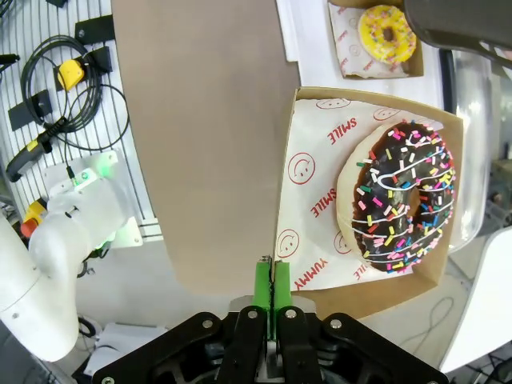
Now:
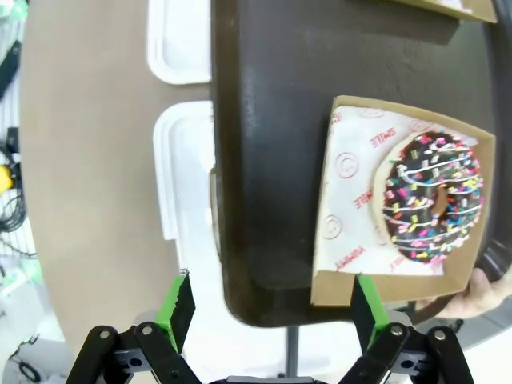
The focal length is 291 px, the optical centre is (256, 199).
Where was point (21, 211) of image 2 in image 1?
[91, 105]
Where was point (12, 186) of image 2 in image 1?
[83, 78]
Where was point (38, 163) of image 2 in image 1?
[135, 19]
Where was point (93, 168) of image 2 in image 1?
[203, 11]
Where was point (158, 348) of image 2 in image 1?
on the gripper
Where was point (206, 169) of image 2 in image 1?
[319, 2]
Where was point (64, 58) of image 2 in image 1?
out of view
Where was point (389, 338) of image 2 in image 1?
on the gripper
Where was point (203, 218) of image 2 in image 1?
[320, 45]
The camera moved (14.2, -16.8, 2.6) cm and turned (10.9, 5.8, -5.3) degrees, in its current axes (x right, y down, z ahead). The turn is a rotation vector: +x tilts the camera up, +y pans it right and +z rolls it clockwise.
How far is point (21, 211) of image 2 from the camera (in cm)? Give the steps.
In image 1: (91, 105)
Lens distortion: too large to triangulate
Depth by eye ≈ 50.3 cm
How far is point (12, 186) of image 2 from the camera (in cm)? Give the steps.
In image 1: (83, 78)
Lens distortion: too large to triangulate
Depth by eye ≈ 48.4 cm
